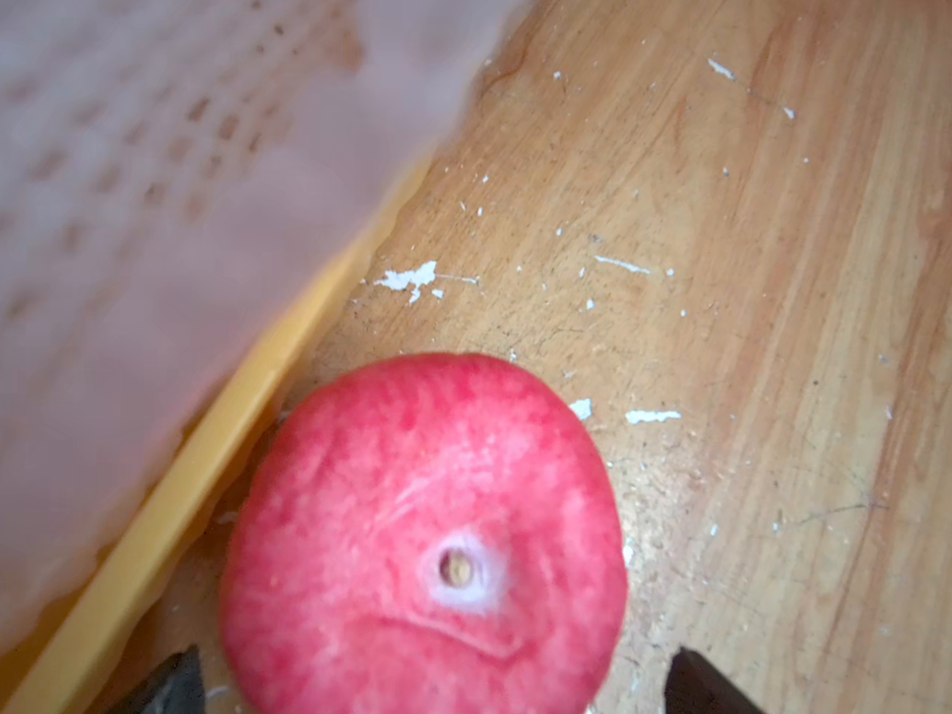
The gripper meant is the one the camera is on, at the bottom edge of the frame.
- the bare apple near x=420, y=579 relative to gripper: left by 0.1 inches / up by 1.2 inches / back by 0.2 inches
